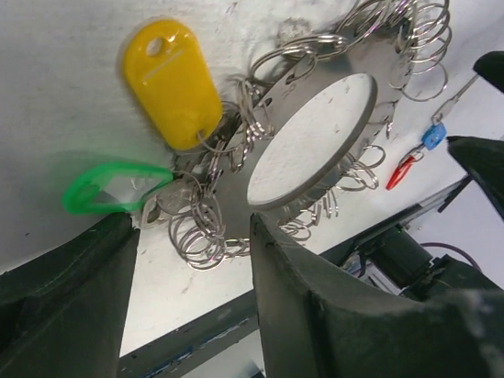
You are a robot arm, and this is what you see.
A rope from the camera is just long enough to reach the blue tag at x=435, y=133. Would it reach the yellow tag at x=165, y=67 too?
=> Yes.
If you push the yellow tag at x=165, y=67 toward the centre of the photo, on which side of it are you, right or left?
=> Left.
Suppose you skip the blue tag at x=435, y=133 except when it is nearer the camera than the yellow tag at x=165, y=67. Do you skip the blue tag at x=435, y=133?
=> Yes.
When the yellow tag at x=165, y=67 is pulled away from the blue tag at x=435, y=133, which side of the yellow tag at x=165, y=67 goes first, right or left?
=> Left.
